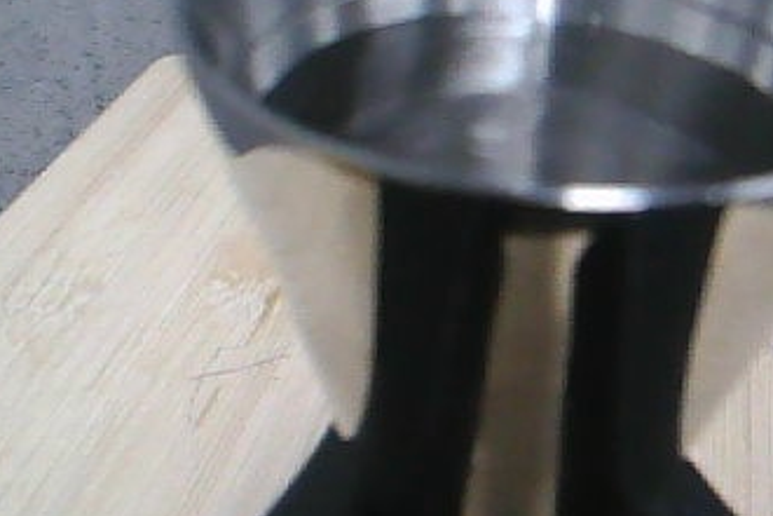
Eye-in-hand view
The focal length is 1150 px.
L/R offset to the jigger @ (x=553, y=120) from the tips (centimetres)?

right 0.5

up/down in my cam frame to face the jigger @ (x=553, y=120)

up

